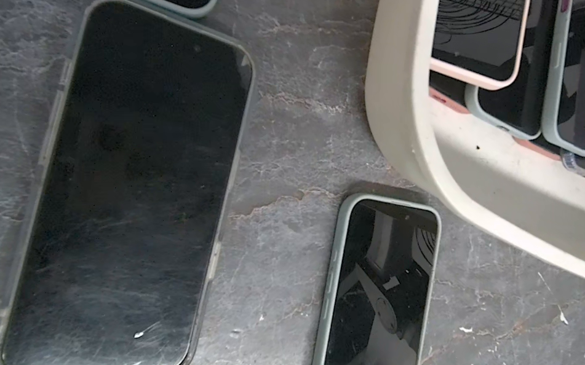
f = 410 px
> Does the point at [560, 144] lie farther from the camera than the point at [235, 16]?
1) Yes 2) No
1
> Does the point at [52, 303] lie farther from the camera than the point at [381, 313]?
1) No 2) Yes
1
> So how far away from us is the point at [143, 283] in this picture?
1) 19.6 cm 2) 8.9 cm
1
